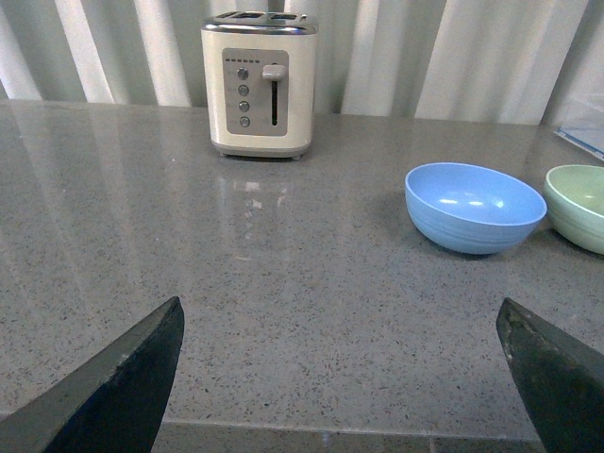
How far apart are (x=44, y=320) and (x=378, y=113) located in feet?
2.288

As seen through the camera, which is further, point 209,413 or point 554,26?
point 554,26

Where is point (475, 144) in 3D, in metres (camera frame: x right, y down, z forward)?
(0.313, -0.158, 0.676)

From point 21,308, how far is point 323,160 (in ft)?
1.360

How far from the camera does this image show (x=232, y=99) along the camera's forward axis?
50.0 centimetres

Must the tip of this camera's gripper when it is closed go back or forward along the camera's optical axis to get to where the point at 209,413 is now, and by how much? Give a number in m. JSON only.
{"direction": "forward", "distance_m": 0.126}

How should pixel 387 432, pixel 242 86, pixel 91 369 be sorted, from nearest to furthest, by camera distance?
pixel 91 369, pixel 387 432, pixel 242 86

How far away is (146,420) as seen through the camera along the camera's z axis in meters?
0.082

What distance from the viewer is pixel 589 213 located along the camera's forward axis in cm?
34.8

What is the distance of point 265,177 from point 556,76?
0.644 metres

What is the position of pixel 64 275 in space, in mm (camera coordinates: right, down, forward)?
(-208, 38, 328)

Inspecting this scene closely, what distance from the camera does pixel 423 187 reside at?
0.424 metres

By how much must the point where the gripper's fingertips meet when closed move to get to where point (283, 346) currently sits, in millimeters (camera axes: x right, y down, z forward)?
(-22, 61, 170)

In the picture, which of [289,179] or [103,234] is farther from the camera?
[289,179]

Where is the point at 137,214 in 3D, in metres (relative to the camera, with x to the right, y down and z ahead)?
(-0.184, -0.020, 0.421)

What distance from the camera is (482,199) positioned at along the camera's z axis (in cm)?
42.7

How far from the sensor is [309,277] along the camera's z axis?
1.111 feet

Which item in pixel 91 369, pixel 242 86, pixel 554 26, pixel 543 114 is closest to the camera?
pixel 91 369

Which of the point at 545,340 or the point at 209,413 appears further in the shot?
the point at 209,413

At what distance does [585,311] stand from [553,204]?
11.6 cm

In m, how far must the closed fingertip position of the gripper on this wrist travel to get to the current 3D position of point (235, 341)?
0.190

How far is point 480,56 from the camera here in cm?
73.7

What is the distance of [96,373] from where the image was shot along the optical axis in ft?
0.231

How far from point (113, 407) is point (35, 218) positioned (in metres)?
0.425

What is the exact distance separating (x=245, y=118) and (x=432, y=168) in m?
0.254

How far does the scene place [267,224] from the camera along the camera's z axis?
1.358ft

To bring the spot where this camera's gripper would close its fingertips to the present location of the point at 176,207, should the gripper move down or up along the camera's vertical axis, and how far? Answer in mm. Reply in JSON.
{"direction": "up", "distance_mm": 50}
